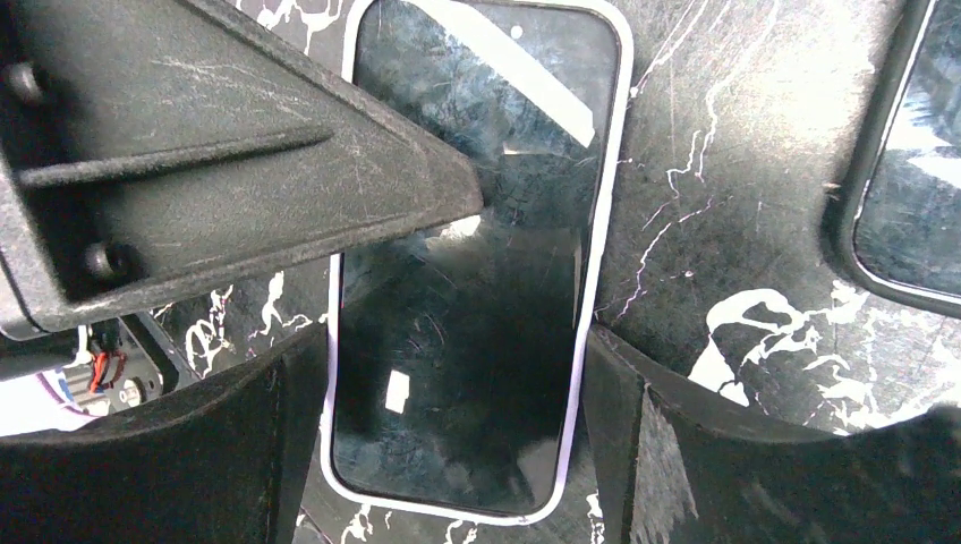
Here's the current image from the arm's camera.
Compared with the jaws, the phone located at (895,235) is off to the right.
